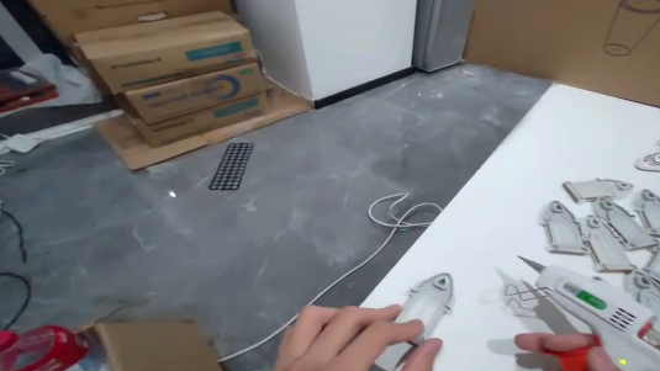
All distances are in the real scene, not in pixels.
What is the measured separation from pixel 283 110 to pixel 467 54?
1.119 meters

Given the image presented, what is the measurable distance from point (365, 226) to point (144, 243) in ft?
2.184

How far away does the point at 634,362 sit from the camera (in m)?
0.228

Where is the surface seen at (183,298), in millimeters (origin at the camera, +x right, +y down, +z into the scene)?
(-376, 391, 1171)

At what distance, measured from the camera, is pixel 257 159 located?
5.020ft

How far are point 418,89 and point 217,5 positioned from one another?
933 millimetres

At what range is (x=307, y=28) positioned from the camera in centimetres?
140.5

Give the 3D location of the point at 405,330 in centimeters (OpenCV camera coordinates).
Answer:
(5.4, 13.4, 28.9)

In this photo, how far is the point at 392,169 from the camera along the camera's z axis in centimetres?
141.4

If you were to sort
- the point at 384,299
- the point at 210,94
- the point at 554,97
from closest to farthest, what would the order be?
the point at 384,299 < the point at 554,97 < the point at 210,94

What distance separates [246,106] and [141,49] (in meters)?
0.456

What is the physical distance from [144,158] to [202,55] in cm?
54.4

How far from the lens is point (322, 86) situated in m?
1.611

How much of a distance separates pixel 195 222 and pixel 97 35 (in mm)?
834

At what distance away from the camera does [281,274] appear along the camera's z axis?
1.179 metres

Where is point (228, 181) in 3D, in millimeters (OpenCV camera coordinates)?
(-346, -24, 1462)

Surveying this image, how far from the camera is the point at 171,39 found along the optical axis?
1.285 m

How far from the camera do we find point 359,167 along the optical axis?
1.441 m

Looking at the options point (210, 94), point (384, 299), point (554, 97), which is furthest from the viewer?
point (210, 94)

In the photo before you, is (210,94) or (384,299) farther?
(210,94)

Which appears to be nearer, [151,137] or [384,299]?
[384,299]

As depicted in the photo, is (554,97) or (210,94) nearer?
(554,97)

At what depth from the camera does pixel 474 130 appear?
1.486 metres
